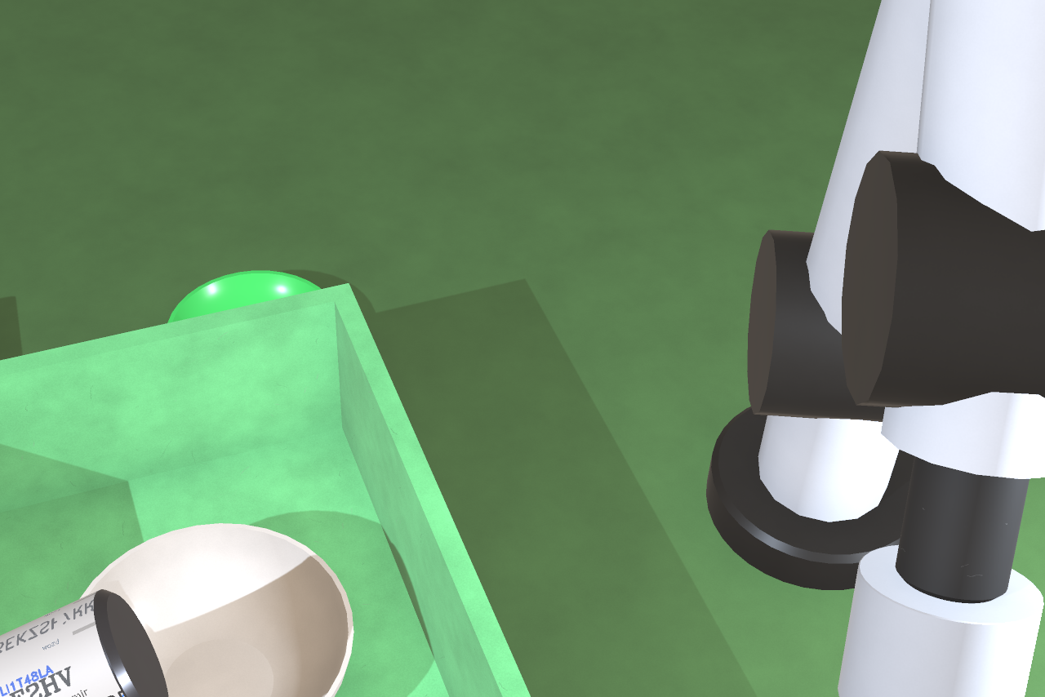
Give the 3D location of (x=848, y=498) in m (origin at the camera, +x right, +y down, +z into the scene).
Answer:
(0.199, 0.091, 0.949)

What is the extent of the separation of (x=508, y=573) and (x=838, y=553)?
20.3 cm

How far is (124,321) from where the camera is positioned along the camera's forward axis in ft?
3.65

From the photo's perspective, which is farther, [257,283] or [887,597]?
[257,283]

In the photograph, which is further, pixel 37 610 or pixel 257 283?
pixel 257 283

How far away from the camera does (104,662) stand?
722 mm

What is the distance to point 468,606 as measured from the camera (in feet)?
2.64

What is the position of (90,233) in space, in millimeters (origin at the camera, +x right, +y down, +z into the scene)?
(-327, -87, 1176)

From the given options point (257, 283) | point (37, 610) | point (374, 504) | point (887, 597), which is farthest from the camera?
point (257, 283)

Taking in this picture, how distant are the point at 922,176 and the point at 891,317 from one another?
0.06 metres

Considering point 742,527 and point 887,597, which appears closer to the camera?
point 887,597

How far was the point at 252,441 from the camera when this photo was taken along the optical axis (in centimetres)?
102.2

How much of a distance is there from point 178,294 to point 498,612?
0.36 meters

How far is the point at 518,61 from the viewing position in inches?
53.46

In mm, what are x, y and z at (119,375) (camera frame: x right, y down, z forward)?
(-243, 16, 939)

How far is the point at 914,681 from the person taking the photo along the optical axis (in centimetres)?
67.0

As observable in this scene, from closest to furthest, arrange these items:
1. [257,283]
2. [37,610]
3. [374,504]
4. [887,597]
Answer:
[887,597] < [37,610] < [374,504] < [257,283]

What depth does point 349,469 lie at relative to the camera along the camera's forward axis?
1.02 m

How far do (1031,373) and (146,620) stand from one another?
0.54m

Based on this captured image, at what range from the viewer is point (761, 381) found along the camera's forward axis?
88.6 cm

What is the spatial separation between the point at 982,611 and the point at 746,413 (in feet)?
1.20

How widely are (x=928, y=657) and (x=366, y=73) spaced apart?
82.6 cm

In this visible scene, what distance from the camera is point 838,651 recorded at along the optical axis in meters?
0.94
